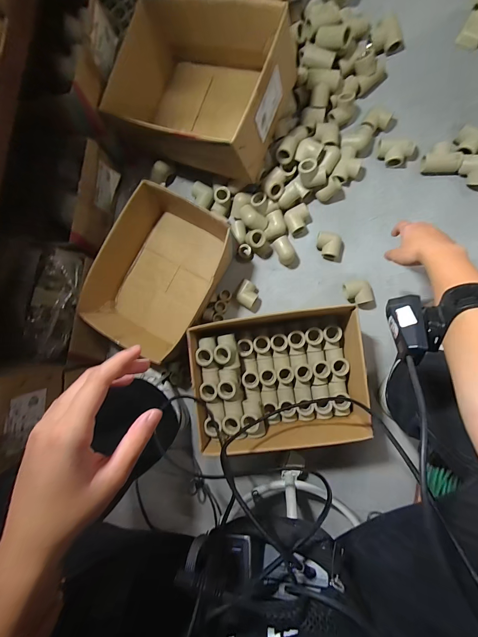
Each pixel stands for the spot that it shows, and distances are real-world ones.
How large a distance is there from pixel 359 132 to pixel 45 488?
715 millimetres

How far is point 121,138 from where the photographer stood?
0.560m

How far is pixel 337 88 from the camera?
0.544 m

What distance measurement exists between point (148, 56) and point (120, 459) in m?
0.704

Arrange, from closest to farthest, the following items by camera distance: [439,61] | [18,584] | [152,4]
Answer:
1. [18,584]
2. [152,4]
3. [439,61]

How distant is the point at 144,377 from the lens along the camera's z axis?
0.548 metres

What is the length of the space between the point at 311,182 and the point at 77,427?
1.838ft

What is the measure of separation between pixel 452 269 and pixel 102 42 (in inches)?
26.36

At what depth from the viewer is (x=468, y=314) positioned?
24.2cm

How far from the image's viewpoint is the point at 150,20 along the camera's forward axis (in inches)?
20.14

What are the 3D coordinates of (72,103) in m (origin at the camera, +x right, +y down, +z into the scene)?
(-0.277, -0.358, 0.456)

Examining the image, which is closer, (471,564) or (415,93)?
(471,564)

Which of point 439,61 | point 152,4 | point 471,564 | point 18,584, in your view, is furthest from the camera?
point 439,61

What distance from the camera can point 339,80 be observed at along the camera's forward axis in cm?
53.9

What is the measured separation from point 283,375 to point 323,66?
0.625m

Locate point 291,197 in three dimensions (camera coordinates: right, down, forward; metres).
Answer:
(0.107, -0.247, 0.561)

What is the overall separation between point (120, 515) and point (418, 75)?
3.738 ft

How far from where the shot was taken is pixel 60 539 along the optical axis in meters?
0.162

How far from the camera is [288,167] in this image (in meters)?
0.553

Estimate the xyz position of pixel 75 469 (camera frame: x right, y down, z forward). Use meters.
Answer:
(-0.099, 0.092, 0.166)

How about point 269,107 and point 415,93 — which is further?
point 415,93

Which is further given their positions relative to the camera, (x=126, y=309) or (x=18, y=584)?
(x=126, y=309)

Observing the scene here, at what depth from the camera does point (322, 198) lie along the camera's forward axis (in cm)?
56.4
